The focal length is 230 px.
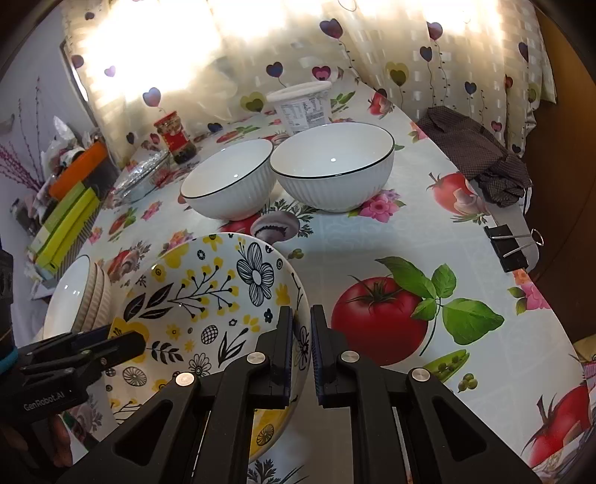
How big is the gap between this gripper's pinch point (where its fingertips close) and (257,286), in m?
0.050

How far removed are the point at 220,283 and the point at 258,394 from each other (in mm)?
135

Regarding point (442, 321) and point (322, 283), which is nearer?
point (442, 321)

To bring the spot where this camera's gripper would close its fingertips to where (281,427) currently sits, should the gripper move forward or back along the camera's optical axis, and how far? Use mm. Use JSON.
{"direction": "back", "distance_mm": 50}

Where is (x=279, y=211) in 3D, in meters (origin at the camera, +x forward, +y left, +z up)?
(0.252, 0.020, 0.047)

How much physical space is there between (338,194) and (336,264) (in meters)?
0.058

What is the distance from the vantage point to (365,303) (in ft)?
0.520

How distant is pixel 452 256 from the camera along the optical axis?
15.9 centimetres

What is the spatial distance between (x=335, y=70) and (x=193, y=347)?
2.196ft

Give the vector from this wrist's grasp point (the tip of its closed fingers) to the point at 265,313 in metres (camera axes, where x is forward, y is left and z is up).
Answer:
(0.033, 0.024, -0.007)

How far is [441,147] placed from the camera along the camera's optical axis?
0.475 meters

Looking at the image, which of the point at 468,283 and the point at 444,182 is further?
the point at 444,182

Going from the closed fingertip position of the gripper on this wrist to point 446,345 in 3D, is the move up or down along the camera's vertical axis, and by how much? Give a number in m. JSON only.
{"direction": "down", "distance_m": 0.025}

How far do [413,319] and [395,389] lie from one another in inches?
3.58

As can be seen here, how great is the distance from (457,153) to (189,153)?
0.682 meters

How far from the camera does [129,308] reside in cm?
16.1

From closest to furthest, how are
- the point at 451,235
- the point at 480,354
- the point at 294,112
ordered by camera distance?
the point at 480,354
the point at 451,235
the point at 294,112

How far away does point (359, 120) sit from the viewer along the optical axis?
1.200 feet

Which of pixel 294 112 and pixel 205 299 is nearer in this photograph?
pixel 205 299

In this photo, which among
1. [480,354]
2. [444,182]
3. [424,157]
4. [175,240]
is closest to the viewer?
[480,354]

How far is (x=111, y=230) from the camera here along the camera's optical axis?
407mm

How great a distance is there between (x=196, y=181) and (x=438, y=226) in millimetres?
274

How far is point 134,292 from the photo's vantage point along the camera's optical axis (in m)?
0.167

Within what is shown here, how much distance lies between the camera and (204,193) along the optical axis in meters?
0.258

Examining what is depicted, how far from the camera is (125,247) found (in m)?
0.325

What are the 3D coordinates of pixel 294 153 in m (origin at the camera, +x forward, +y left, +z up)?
(0.228, 0.003, 0.106)

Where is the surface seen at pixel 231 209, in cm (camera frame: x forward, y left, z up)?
(22.1, 6.6, 4.5)
